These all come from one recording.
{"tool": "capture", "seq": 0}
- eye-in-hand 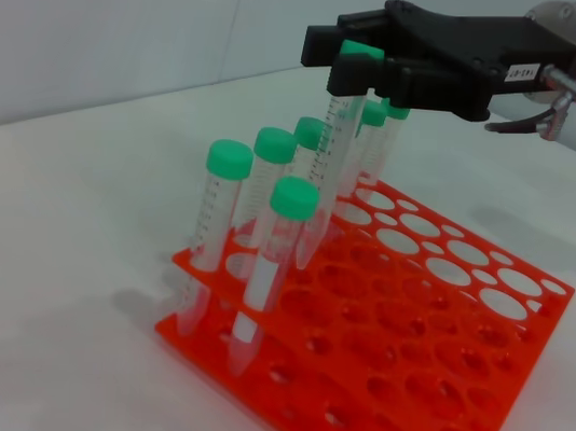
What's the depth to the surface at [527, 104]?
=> 93.1 cm
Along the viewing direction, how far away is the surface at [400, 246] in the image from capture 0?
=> 45.0 cm
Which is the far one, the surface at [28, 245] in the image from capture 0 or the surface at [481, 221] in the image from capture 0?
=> the surface at [481, 221] in the image from capture 0
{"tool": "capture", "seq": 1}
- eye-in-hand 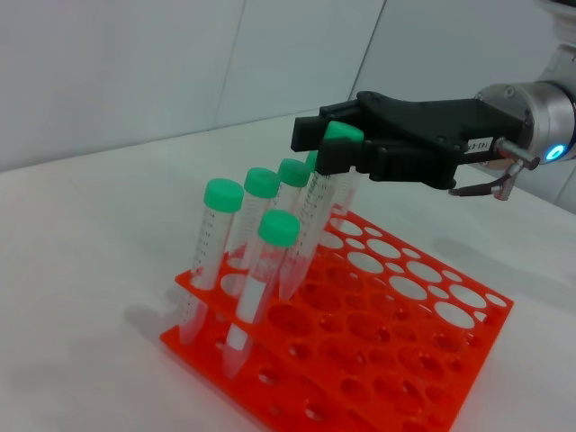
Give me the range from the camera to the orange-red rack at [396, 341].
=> 35.0 cm
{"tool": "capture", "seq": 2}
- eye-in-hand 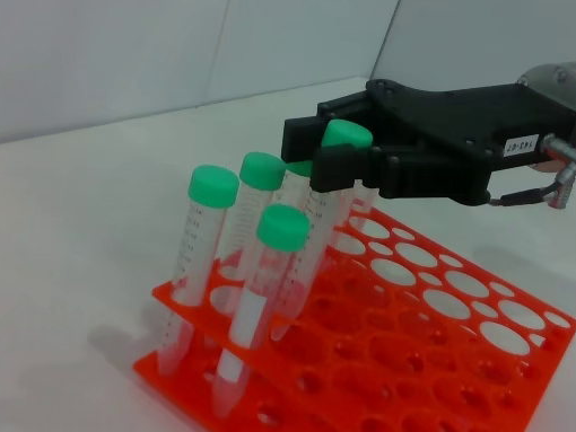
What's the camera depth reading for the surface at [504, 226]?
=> 67.2 cm
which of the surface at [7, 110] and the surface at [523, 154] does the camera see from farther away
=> the surface at [7, 110]
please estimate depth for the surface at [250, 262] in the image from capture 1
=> 34.9 cm
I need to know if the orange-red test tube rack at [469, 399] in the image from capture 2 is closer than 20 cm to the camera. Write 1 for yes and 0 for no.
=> 0
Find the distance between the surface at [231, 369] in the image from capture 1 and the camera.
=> 32.7 cm
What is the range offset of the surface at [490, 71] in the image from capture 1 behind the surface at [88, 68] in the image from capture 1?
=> 38.9 cm
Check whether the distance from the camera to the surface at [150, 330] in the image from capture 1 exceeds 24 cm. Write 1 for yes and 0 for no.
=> 1
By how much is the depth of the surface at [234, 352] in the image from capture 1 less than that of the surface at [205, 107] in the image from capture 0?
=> 31.9 cm
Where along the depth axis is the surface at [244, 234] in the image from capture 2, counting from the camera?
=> 33.9 cm
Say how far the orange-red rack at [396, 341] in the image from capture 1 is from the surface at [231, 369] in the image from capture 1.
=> 10.6 cm
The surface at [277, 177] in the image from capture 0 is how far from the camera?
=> 33.6 cm
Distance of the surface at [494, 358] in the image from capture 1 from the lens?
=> 45.1 cm
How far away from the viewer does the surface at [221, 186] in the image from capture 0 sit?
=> 30.2 cm
